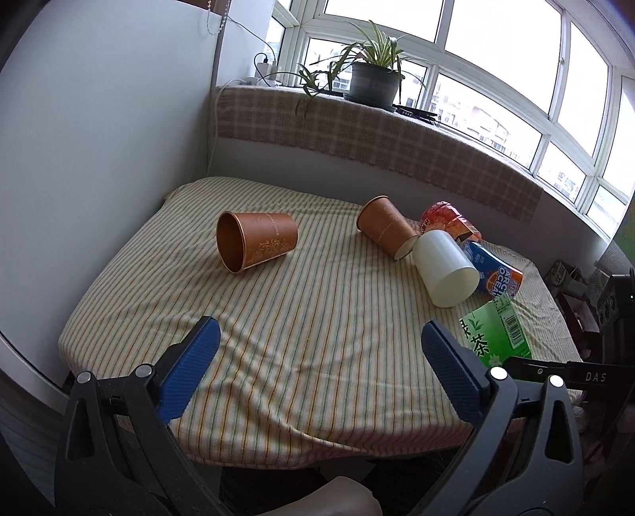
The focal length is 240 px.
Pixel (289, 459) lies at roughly 14.2 cm from the camera.
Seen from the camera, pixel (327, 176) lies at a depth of 55.9 cm.
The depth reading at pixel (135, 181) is 33.0 cm.
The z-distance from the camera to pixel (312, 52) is 93.9 cm.
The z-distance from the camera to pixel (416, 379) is 20.9 cm.
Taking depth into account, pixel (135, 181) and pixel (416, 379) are 50.7 cm apart.
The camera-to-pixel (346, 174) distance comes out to 55.0 cm.
